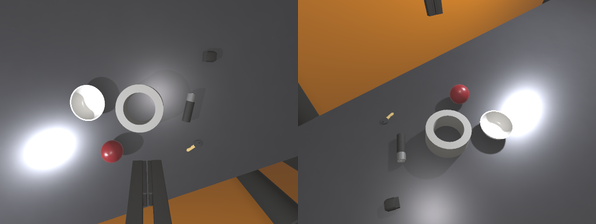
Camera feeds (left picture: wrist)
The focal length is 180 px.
The bowl sits 0.390 metres from the gripper's fingertips.
The left/right displacement of the key relative to the tool tip is 0.127 metres right.
To line the gripper up with the battery, it needs to move 0.107 metres right.
Lining my fingers up with the roll of tape takes a sideways move of 0.045 metres left.
The distance separating the plug from the fingertips is 0.372 metres.
The battery lies ahead of the gripper tips, along the gripper axis, by 0.286 metres.
